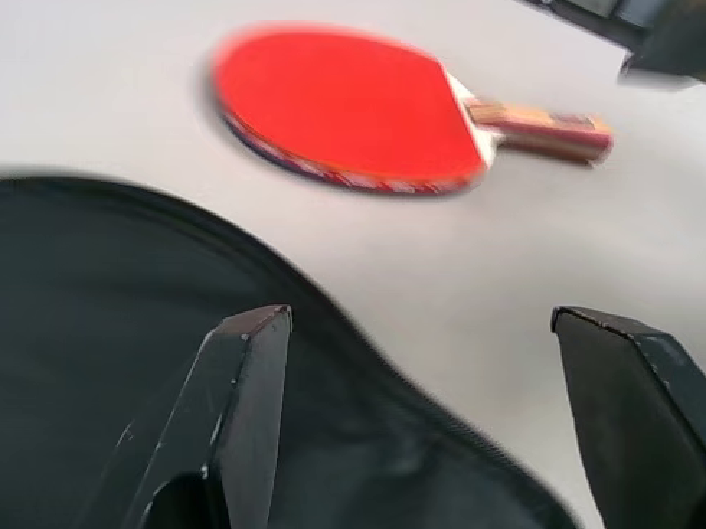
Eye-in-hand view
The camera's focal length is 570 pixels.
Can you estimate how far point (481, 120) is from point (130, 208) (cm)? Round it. 22
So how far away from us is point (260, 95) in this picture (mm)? 321
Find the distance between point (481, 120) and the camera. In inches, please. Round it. 14
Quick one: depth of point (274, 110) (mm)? 314
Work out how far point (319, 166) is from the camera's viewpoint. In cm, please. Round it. 29
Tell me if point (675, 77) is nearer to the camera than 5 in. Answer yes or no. No.
